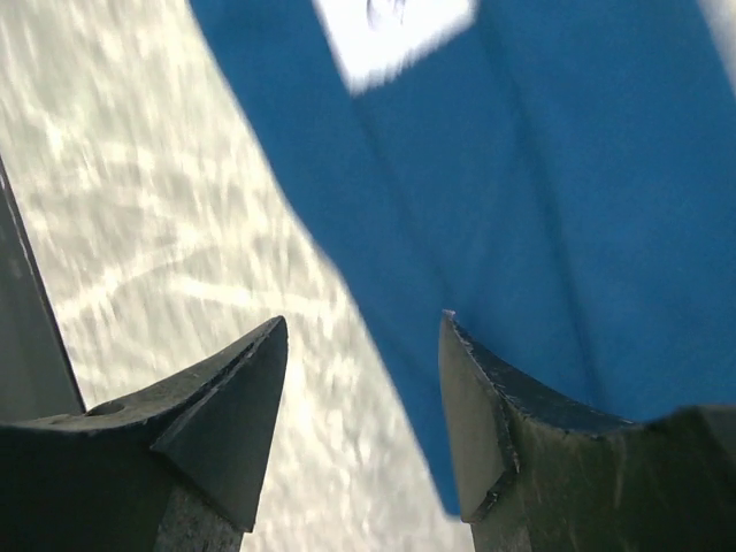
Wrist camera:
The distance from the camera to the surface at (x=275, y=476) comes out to 32.0 centimetres.
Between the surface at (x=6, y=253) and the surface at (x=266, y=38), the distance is 25.2 centimetres.
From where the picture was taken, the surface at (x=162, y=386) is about 9.0 centimetres away.
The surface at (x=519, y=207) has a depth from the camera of 25.7 centimetres.
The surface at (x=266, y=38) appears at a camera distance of 26.6 centimetres.
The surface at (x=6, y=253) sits 33.2 centimetres from the camera.
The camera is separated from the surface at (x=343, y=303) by 29.1 centimetres.
